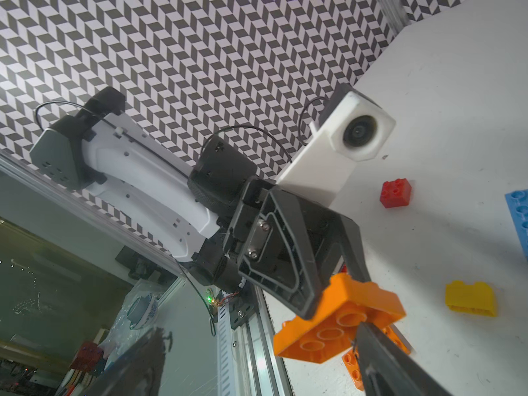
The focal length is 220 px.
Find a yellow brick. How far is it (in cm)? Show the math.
Pixel: (471, 298)
Endpoints: (470, 313), (472, 284)
Span in pixels = √((472 - 470)² + (313 - 284)²) = 29 px
Physical span ≈ 2.4 cm
Depth = focal length × physical span / span in pixels = 220 × 2.4 / 29 = 18.2 cm
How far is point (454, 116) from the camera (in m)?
0.316
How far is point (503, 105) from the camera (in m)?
0.273
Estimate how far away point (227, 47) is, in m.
0.563
